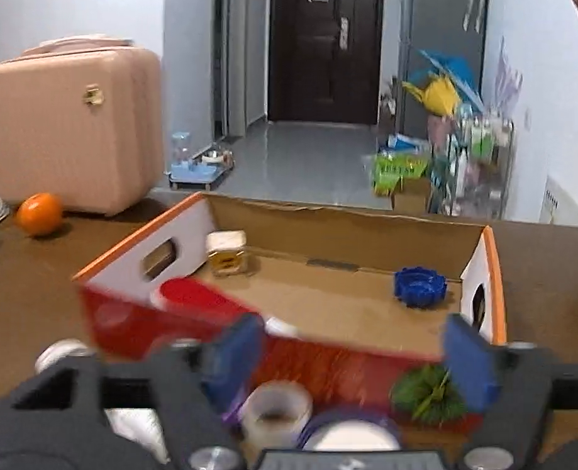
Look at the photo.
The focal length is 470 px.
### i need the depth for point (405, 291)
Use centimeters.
It's 43.1cm away.

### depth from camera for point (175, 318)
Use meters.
Point (175, 318) sits about 0.322m away.

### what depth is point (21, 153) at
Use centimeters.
Point (21, 153) sits about 61.5cm away.

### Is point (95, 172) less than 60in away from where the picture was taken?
Yes

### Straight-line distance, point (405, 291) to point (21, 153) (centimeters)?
Around 57.5cm.

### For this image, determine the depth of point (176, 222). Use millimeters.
About 482mm from the camera.

